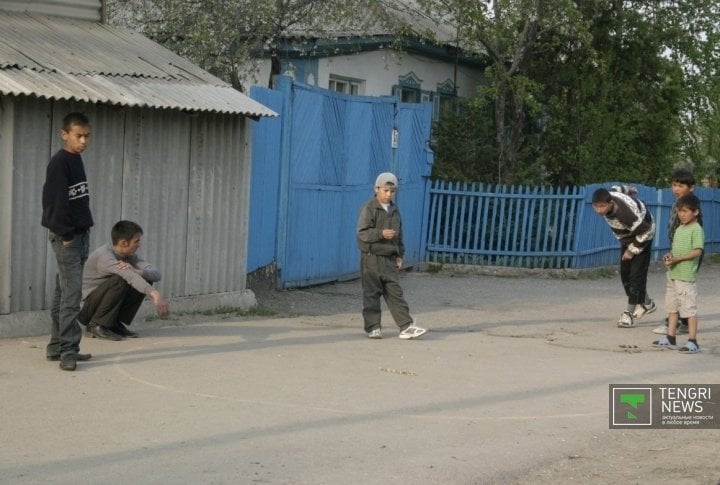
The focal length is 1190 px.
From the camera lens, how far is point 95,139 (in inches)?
431

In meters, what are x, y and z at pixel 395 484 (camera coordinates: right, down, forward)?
(0.19, 1.26, 6.19)

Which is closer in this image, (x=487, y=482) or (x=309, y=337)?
(x=487, y=482)

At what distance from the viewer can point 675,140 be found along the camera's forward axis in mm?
24641

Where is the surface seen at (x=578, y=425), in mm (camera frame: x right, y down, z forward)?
(1451, 1216, 7887)

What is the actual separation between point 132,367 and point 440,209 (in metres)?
10.4

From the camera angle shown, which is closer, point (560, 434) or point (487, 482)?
point (487, 482)

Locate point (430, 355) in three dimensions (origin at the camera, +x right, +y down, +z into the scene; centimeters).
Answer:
(62, 99, 1041)

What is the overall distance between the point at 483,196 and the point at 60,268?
1105cm

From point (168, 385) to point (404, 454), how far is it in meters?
2.34

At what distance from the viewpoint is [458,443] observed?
7168 millimetres

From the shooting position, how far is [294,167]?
14.5 metres

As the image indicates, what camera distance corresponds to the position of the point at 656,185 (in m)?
24.3

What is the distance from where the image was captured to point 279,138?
14.1 metres

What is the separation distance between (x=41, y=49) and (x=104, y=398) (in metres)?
4.20

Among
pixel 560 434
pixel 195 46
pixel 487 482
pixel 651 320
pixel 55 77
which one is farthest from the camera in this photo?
pixel 195 46

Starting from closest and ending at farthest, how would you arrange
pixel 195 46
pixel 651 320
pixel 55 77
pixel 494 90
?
pixel 55 77, pixel 651 320, pixel 195 46, pixel 494 90

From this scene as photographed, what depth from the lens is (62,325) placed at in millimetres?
8812

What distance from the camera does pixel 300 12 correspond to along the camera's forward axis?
18797 millimetres

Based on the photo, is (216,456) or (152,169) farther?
(152,169)

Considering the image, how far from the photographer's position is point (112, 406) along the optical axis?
7.74 meters

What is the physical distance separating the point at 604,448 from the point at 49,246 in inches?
216

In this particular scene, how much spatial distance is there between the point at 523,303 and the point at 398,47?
7.35 metres
